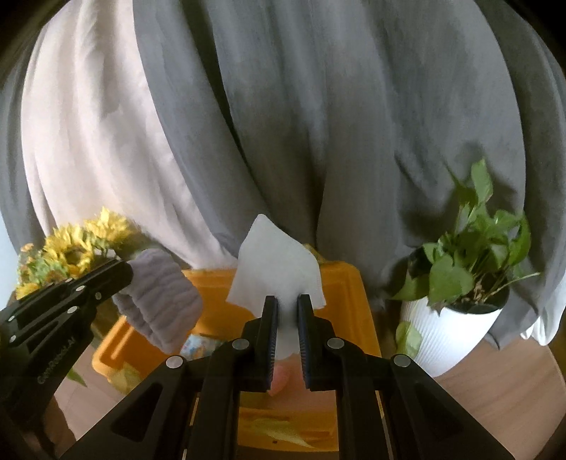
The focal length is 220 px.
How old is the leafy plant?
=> Can't tell from the photo.
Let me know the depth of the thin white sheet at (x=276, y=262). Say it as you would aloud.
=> twelve centimetres
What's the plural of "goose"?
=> Geese.
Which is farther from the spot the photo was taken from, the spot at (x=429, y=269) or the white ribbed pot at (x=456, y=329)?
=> the spot at (x=429, y=269)
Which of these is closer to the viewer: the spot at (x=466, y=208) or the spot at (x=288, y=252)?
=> the spot at (x=288, y=252)
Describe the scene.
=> A black two-fingered gripper reaches over an orange container on a wooden surface, with something thin and white at its fingertips. Another black robotic part on the left is by a grey cloth. Yellow flowers, a leafy potted plant and grey and white curtains are around and behind the container.
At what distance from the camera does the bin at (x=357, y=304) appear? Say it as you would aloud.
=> twenty centimetres
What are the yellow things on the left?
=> They are yellow flowers.
